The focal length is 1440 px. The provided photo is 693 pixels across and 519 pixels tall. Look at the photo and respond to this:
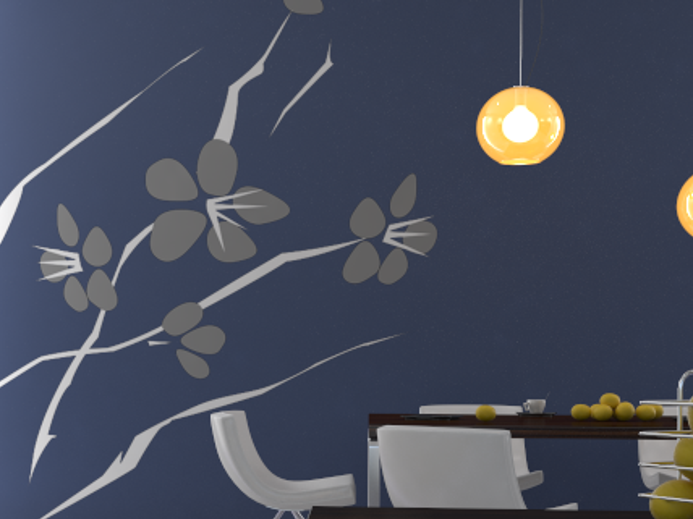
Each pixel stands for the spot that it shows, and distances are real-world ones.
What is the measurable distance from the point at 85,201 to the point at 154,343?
85 centimetres

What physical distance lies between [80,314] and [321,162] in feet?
4.98

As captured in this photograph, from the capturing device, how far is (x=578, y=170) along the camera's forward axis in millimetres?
7644

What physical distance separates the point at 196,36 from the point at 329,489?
9.61 ft

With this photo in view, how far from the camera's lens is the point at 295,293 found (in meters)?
7.62

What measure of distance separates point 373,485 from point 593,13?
3.28 m

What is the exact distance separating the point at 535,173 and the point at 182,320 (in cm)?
200

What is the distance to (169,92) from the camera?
770 cm

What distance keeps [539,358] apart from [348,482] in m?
1.74

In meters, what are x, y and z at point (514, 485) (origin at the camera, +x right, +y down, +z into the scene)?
(0.56, 0.76, 4.81)

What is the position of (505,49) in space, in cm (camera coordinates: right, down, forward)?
(82, -108, 769)

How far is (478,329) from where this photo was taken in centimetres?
760

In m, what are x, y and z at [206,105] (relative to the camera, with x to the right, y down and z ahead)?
(-0.75, -0.81, 7.69)

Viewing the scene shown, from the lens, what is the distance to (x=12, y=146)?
25.2ft

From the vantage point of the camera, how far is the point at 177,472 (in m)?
7.57

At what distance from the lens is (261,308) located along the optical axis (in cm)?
762

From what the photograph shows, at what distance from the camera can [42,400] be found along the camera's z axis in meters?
7.60

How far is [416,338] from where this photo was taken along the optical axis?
7597mm
